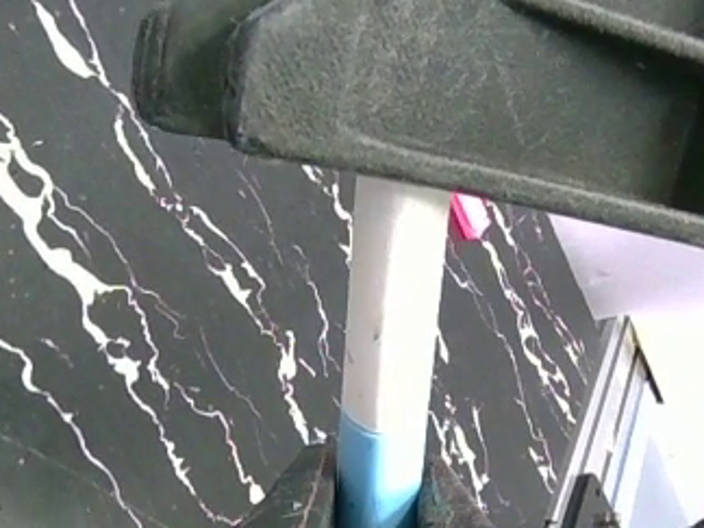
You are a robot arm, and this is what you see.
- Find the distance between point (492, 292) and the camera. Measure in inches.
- 20.3in
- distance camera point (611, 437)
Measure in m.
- 0.624m
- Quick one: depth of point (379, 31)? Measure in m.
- 0.093m
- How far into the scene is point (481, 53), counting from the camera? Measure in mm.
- 100mm
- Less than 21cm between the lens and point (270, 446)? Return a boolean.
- False
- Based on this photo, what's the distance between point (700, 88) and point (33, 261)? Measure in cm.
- 20.1cm
